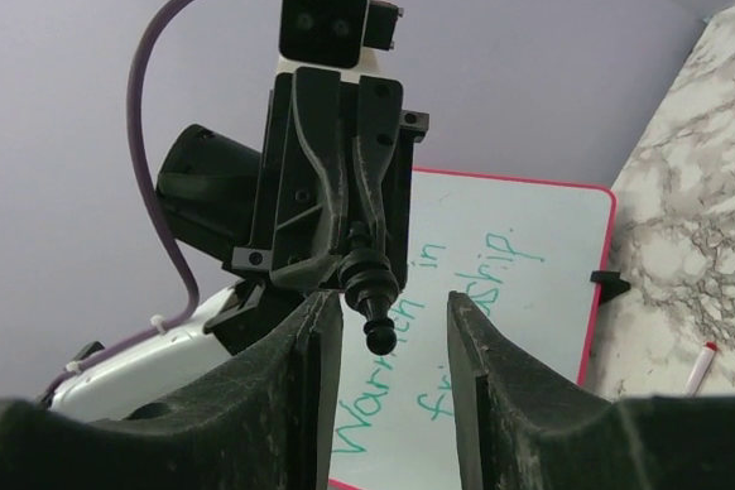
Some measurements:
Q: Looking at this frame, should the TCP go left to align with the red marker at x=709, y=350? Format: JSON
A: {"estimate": false}
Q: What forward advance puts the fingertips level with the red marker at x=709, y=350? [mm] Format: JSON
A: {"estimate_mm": 126}
